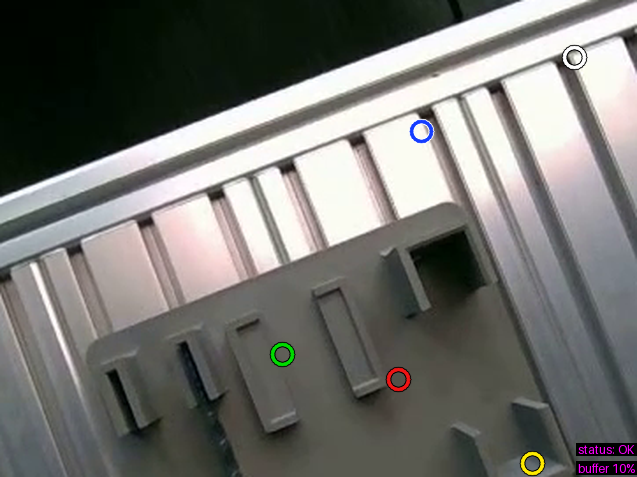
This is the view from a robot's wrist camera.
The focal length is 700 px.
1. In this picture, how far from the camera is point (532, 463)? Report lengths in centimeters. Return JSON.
{"value_cm": 32.6}
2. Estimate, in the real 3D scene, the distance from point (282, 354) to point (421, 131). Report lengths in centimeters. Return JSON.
{"value_cm": 13.8}
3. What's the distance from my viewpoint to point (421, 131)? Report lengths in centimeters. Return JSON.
{"value_cm": 37.4}
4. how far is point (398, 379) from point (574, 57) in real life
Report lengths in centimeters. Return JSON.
{"value_cm": 19.6}
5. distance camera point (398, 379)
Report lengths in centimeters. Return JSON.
{"value_cm": 34.9}
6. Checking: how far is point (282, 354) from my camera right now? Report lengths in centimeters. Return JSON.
{"value_cm": 34.8}
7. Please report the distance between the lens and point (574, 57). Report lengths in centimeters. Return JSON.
{"value_cm": 38.2}
